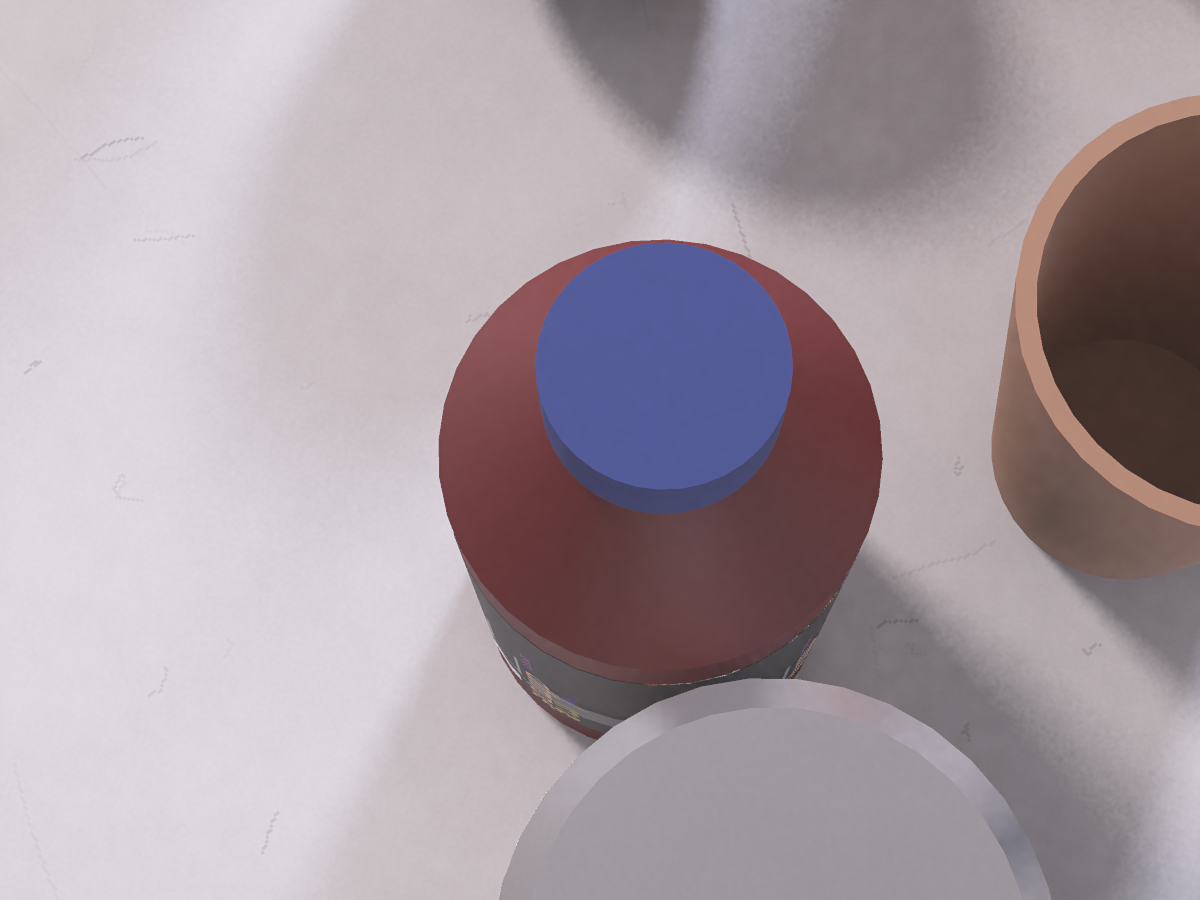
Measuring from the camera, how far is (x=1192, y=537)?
1.031 ft

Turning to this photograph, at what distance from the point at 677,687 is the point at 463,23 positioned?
0.525ft

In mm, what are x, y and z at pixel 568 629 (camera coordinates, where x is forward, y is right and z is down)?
(288, -4, 23)

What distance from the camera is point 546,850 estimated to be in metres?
0.255

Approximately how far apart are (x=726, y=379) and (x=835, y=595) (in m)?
0.060

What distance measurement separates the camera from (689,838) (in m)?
0.255

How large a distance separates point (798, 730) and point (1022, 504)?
0.124 meters

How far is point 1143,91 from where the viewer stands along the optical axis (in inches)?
16.04

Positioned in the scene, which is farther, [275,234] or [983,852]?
[275,234]

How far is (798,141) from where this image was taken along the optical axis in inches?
15.99

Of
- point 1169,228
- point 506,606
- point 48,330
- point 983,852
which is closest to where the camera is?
point 983,852

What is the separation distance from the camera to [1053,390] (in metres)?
0.307

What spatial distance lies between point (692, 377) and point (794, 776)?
48mm

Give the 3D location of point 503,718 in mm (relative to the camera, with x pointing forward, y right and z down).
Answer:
(381, -17, 46)

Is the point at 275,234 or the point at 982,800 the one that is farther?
the point at 275,234

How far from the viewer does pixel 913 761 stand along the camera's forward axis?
257 mm

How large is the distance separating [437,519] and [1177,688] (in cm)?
13.2

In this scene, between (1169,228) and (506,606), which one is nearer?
(506,606)

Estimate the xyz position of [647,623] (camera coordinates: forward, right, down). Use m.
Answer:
(0.283, 0.006, 0.022)

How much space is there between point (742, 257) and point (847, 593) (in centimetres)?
10.1

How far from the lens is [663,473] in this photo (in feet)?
0.833

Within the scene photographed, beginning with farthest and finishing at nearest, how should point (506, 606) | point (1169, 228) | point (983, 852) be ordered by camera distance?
point (1169, 228) → point (506, 606) → point (983, 852)

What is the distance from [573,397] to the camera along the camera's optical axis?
25.6cm
